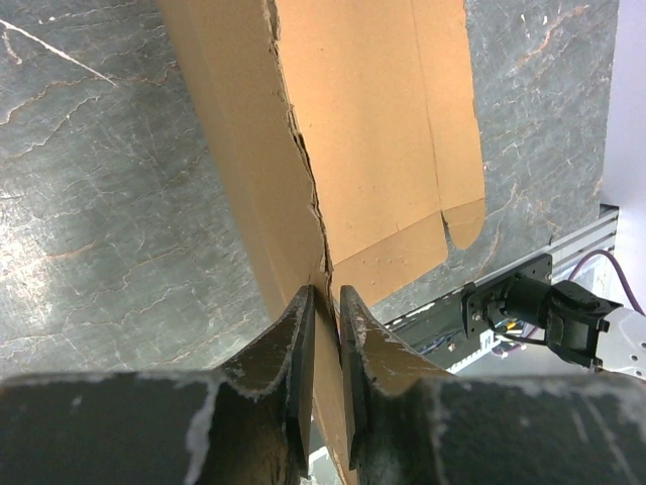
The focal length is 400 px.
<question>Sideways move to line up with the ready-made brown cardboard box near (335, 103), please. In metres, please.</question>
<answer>Right: 0.010 m</answer>
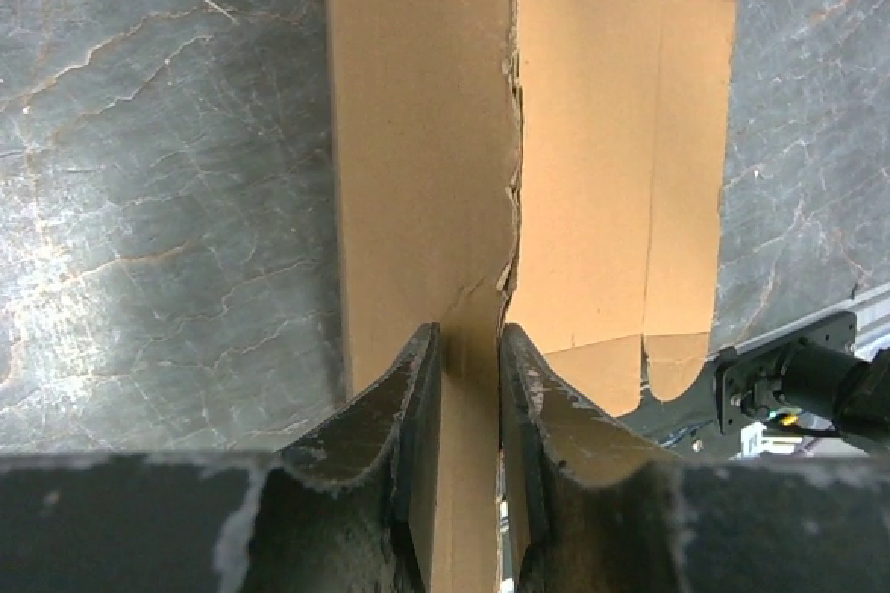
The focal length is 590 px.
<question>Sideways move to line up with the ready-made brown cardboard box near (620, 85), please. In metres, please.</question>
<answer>Right: 0.108 m</answer>
